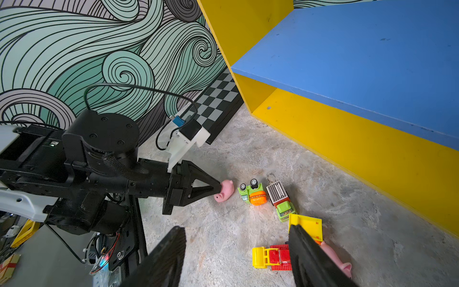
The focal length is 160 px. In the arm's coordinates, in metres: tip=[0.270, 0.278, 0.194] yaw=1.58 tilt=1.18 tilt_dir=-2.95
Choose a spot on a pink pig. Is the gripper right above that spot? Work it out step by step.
Pink pig: at (227, 191)
Where the gripper would land: (285, 259)
Error right in the picture ≈ -0.095 m
Error up in the picture ≈ 0.107 m
Picture right, in the arm's axes = (cos(yaw), sin(yaw)) = (cos(1.58), sin(1.58)) = (-0.009, 1.000)
Picture up, in the arm's axes = (-sin(yaw), cos(yaw)) = (-1.000, -0.009)
Move = error right * picture right + error up * picture up = -0.095 * (-0.009, 1.000) + 0.107 * (-1.000, -0.009) = (-0.106, -0.096) m
Target = tip + move = (0.270, 0.278) + (-0.106, -0.096) = (0.164, 0.182) m
Distance to move = sqrt((-0.106)^2 + (-0.096)^2) = 0.143 m
Lined up (within 0.02 m)? 0.143 >= 0.02, so no
